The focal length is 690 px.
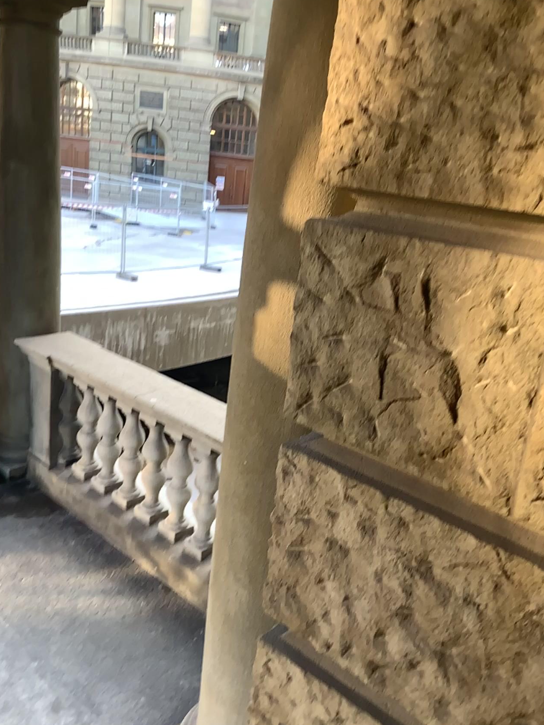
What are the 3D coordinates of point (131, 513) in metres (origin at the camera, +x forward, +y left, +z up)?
(4.11, 0.83, -0.89)

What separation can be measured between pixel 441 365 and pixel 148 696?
2.45 metres

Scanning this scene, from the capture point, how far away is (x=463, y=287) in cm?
118

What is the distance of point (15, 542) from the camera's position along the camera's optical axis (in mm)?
4040

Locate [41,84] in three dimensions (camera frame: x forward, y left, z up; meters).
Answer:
(4.21, 1.42, 1.71)

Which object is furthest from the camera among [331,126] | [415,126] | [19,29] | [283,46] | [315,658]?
[19,29]

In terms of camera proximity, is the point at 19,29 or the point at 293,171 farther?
the point at 19,29

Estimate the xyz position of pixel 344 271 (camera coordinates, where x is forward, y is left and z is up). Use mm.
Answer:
(1346, -143, 179)

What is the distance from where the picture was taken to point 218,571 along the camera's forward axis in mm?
2361

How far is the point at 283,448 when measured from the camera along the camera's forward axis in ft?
5.17

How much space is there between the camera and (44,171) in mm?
4364

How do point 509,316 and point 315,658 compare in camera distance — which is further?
point 315,658

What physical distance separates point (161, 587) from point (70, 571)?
52cm

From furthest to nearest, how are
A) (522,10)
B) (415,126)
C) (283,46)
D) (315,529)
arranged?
(283,46)
(315,529)
(415,126)
(522,10)

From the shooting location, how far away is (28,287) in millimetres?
4595

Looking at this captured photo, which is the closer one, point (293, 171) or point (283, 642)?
point (283, 642)

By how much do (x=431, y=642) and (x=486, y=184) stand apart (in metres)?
0.87

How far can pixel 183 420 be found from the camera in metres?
3.56

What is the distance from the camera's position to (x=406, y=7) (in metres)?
1.18

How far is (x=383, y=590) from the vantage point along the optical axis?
1412 millimetres

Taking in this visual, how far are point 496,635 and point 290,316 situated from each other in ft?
3.05

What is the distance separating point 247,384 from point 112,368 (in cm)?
219

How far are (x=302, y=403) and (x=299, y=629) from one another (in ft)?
1.80
